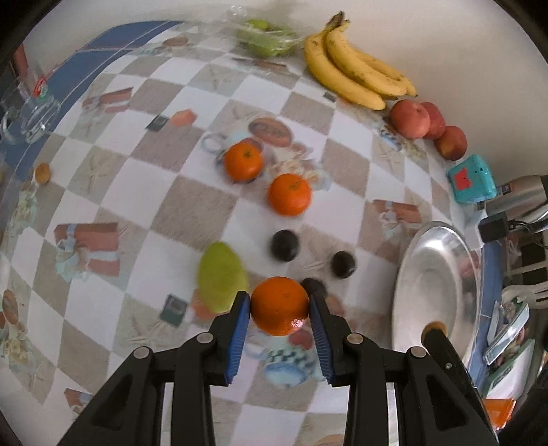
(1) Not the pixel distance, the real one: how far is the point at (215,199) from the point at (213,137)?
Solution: roughly 7.6 cm
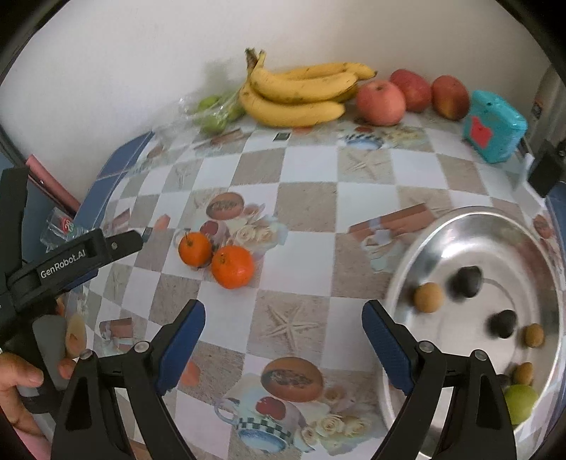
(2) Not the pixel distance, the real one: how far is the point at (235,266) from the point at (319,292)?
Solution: roughly 7.7 cm
